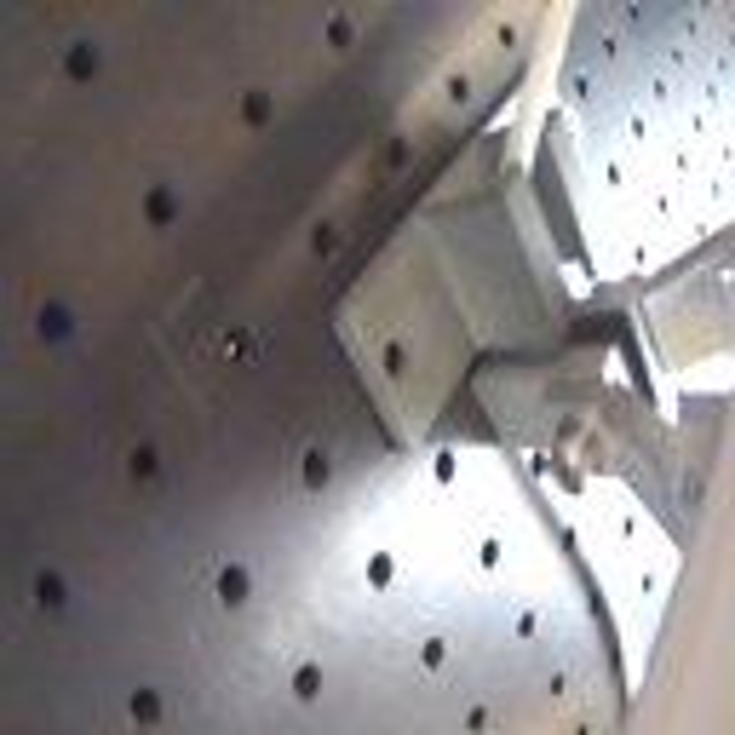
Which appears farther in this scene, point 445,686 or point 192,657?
point 445,686

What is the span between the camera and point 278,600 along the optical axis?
0.114 meters

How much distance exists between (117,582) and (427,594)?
7.0 cm

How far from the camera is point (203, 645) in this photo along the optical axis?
10.5cm

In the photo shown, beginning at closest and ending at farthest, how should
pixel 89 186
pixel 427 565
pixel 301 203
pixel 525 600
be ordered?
pixel 89 186 → pixel 301 203 → pixel 427 565 → pixel 525 600

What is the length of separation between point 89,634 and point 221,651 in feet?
0.083

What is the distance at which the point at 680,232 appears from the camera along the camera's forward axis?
0.683 feet

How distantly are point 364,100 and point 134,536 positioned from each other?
8.0 cm

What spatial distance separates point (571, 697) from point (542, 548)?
0.145 feet

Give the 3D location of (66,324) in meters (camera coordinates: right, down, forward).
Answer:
(-0.056, -0.007, 0.101)

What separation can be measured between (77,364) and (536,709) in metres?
0.141

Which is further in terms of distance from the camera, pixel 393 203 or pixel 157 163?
pixel 393 203

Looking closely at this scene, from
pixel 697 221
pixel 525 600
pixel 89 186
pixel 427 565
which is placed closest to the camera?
pixel 89 186

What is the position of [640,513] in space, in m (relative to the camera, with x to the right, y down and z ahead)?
(0.092, 0.037, 0.192)

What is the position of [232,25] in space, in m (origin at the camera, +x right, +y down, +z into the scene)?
(-0.027, -0.050, 0.106)

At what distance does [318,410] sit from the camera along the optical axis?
0.119 meters

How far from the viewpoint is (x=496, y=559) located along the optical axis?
0.492 ft

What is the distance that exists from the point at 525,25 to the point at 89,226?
0.122 m

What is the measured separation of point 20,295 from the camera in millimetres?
86

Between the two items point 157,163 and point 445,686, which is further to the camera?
point 445,686

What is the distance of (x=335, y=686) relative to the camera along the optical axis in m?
0.122

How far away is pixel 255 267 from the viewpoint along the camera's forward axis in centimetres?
11.0

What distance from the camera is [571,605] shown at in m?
0.169
